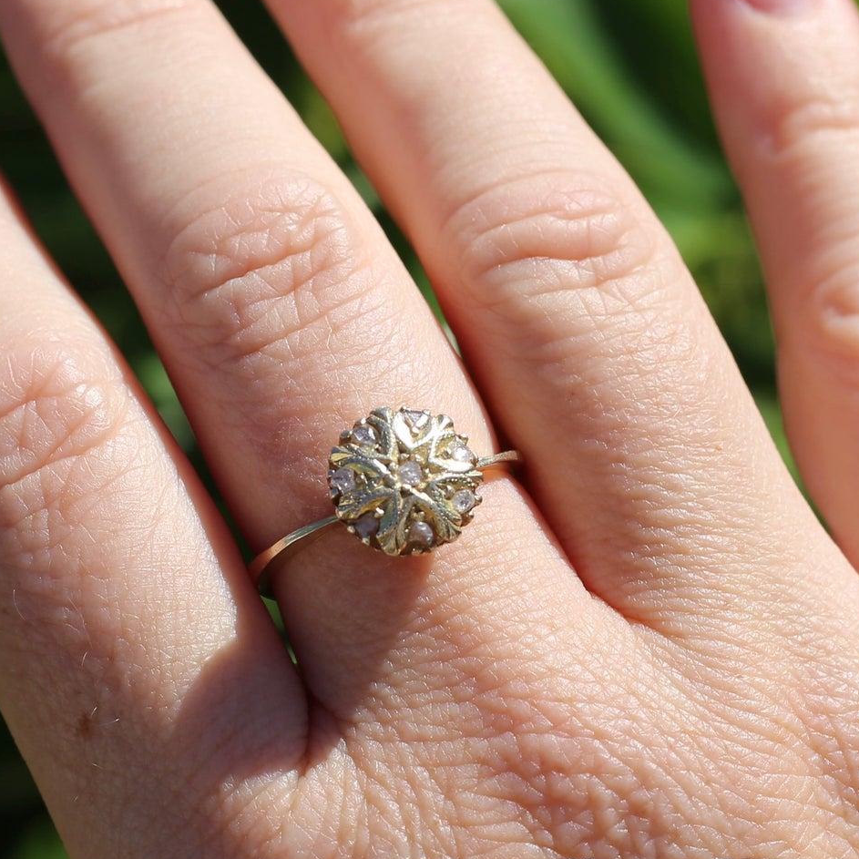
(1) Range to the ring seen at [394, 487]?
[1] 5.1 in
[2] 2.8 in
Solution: [1] 5.1 in
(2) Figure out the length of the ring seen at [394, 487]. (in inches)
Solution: 0.7 in
